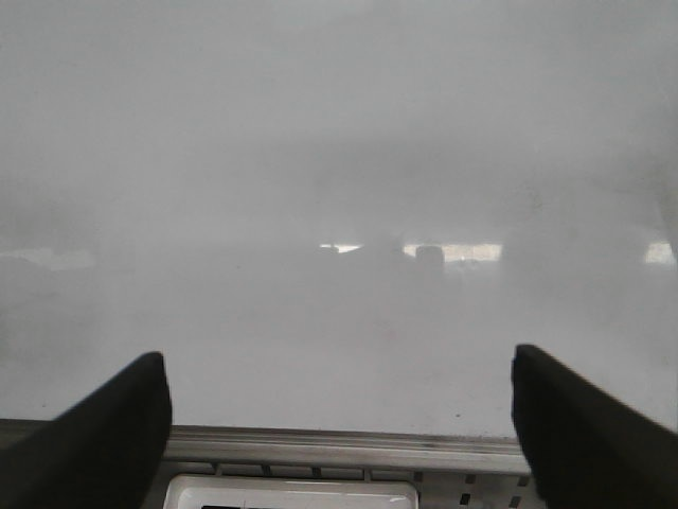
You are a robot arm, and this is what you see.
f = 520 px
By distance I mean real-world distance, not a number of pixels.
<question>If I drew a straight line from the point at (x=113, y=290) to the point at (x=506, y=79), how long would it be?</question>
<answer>From the point at (x=113, y=290) to the point at (x=506, y=79) it is 243 mm.</answer>
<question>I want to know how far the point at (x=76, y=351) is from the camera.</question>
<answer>The depth of the point at (x=76, y=351) is 300 mm.</answer>
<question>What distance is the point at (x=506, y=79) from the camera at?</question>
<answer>The photo places the point at (x=506, y=79) at a depth of 269 mm.</answer>
